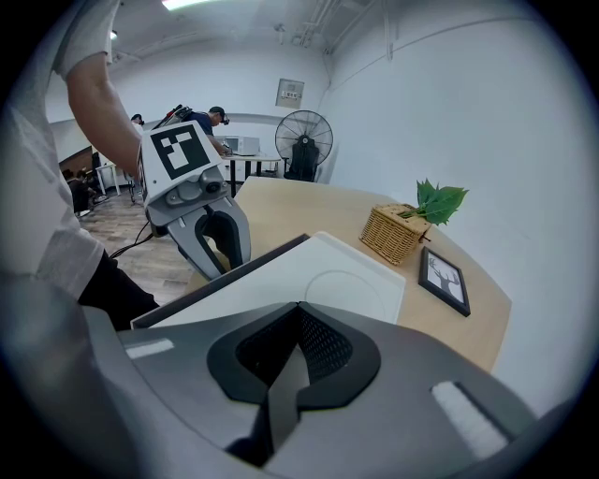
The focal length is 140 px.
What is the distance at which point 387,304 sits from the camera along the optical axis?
0.401ft

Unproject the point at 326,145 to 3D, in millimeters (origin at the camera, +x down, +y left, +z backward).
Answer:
(-1324, -376, -1877)

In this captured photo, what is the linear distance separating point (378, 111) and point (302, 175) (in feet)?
5.108

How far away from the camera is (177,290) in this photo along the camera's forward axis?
885 mm

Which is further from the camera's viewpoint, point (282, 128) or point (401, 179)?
point (282, 128)

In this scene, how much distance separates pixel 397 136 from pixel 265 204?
1143 millimetres

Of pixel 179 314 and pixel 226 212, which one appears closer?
pixel 179 314

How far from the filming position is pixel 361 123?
4.042ft

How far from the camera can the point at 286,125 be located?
1.804 metres

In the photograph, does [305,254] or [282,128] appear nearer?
[305,254]

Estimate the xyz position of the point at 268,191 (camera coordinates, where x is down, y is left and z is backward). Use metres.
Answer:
(-0.181, 0.136, -0.568)

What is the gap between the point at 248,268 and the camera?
15.1cm

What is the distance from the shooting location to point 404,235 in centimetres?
26.0

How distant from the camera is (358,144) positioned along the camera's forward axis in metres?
1.315

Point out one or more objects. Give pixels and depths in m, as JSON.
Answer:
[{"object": "box", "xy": [352, 280], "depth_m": 0.146}]

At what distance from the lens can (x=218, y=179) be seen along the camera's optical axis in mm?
140

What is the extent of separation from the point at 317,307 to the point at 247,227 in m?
0.141
